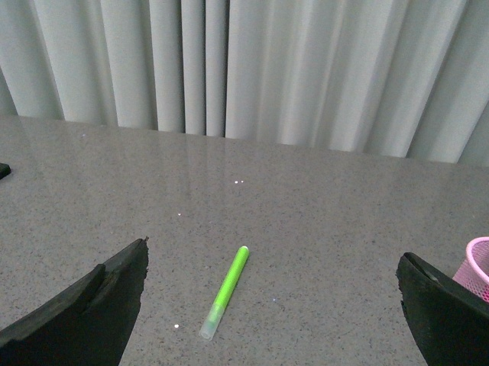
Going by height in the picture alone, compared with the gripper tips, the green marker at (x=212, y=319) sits lower.
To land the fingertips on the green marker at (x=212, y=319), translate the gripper 42 millimeters left, 217 millimeters down and 134 millimeters forward.
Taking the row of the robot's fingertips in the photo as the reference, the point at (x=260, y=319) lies below it.
